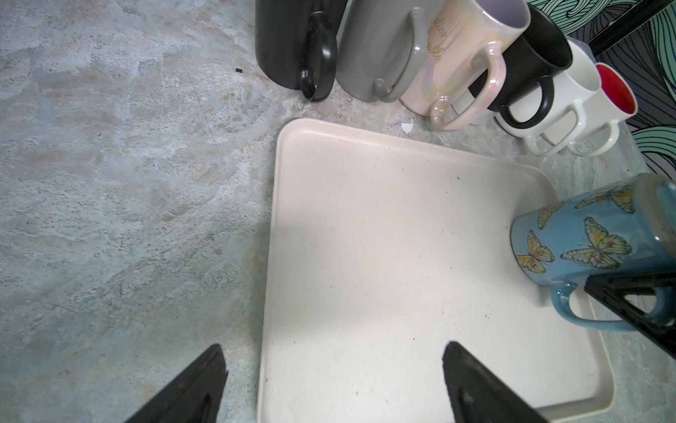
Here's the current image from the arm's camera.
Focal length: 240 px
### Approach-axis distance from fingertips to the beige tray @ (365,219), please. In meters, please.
0.15 m

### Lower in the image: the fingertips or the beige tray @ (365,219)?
the fingertips

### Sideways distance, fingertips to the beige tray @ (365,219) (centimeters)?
3 cm right

